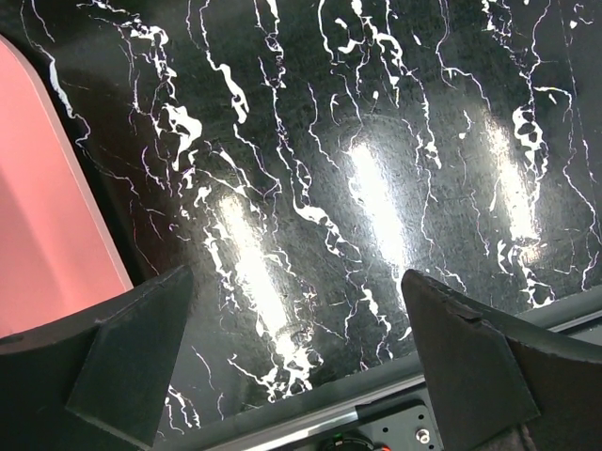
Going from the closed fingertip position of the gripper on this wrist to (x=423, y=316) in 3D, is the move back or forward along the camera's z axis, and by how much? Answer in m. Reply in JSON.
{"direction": "back", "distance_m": 0.022}

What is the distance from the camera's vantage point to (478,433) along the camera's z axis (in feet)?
0.287

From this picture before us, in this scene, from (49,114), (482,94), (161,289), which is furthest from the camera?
(482,94)

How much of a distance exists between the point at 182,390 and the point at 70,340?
34.4 cm

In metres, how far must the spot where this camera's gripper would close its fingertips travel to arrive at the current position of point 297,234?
0.203

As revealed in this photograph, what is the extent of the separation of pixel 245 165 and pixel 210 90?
0.236 ft

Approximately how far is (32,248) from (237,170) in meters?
0.191

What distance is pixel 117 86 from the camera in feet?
1.045

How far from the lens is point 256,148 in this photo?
33.4cm

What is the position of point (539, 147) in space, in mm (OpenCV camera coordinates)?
(227, -78, 347)

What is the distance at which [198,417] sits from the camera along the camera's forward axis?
0.383 metres

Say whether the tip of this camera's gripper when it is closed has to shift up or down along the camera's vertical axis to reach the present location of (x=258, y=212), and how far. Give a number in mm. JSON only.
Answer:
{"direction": "up", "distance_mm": 34}

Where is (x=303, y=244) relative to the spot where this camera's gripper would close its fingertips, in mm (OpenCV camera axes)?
(3, -4, 204)

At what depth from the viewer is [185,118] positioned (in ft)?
1.071

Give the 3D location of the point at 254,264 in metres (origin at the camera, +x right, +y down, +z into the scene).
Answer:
(-0.046, 0.034, 0.355)

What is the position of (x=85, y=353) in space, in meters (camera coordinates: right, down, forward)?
(-0.045, 0.026, 0.076)

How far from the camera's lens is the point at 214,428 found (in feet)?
1.278

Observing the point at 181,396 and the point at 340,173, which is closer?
the point at 340,173

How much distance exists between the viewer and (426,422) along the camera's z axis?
39.3 cm

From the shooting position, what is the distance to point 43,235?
31.4 centimetres

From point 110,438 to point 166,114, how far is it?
11.52 inches

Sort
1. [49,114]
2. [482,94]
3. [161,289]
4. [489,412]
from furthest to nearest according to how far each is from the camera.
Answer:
[482,94]
[49,114]
[161,289]
[489,412]

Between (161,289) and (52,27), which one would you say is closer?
(161,289)

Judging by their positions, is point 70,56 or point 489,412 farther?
point 70,56

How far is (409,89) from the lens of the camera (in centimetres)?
33.1

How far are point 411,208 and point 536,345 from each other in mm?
288

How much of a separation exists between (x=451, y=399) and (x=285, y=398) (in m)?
0.316
